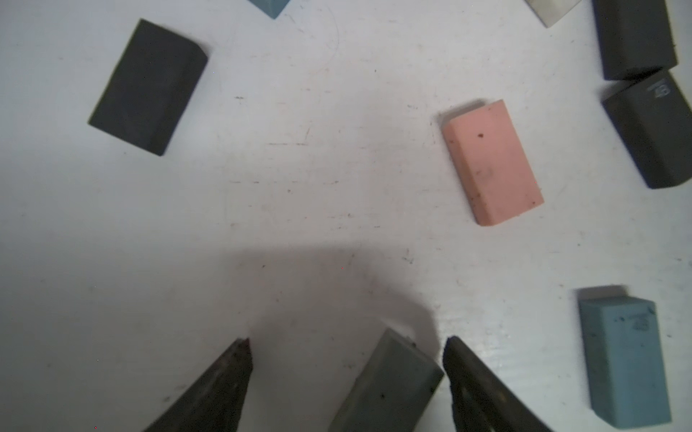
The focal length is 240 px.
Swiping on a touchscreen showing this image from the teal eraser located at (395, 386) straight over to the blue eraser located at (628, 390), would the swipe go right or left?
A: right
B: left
A

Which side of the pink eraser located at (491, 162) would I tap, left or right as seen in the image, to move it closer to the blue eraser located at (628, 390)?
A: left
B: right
A

